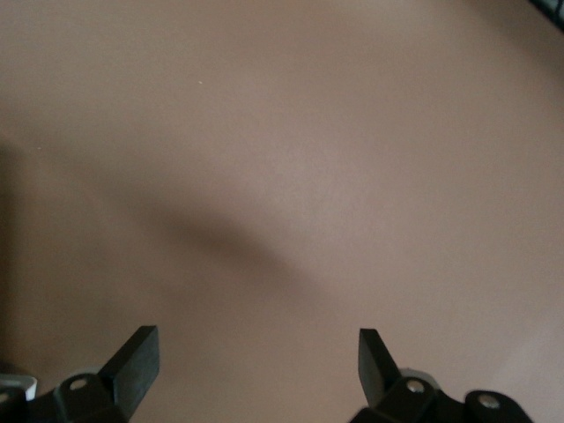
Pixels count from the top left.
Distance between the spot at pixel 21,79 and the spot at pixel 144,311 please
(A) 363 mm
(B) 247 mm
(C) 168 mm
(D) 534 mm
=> (B) 247 mm
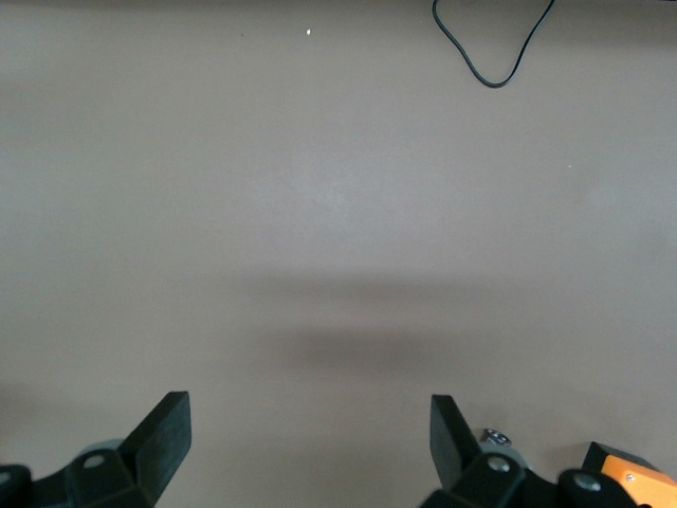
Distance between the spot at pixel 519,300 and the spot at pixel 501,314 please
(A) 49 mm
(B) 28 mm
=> (B) 28 mm
